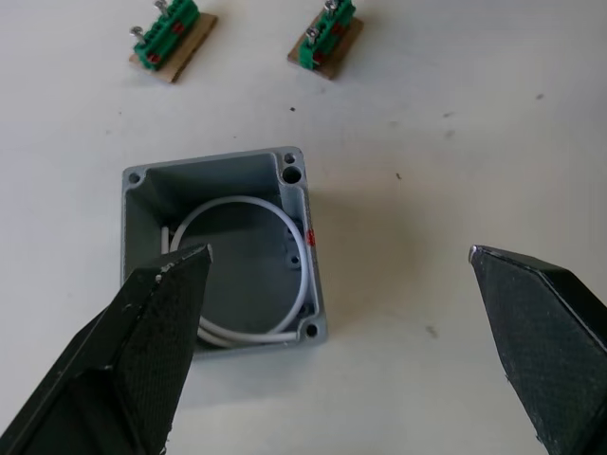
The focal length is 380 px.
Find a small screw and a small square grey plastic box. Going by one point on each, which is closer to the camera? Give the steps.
Small screw: pixel (136, 32), depth ~ 18.7 cm
Small square grey plastic box: pixel (253, 280), depth ~ 16.5 cm
Depths: 16.5 < 18.7
Answer: small square grey plastic box
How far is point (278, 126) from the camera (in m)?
0.20
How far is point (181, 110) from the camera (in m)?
0.20
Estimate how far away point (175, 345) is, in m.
0.08
